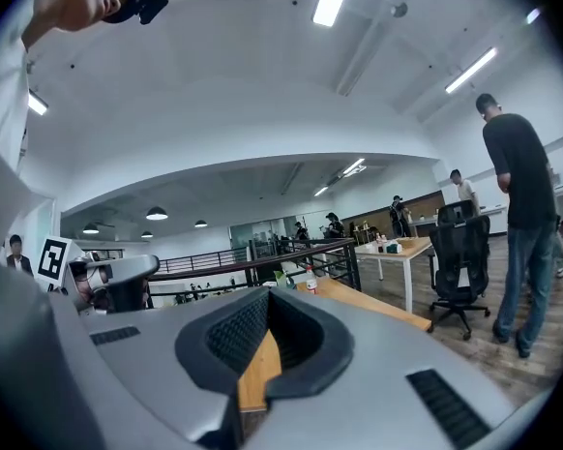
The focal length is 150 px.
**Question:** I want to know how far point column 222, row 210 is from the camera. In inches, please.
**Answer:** Close to 251.6 in.

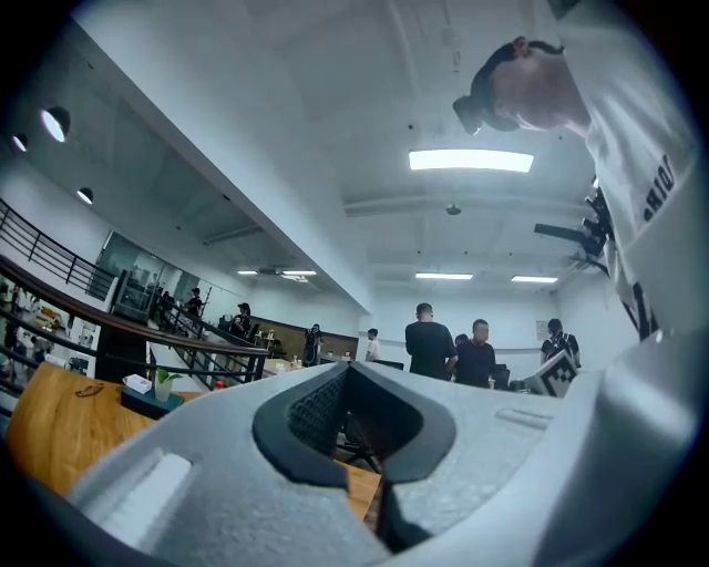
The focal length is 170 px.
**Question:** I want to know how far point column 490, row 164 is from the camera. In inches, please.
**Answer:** Close to 42.6 in.

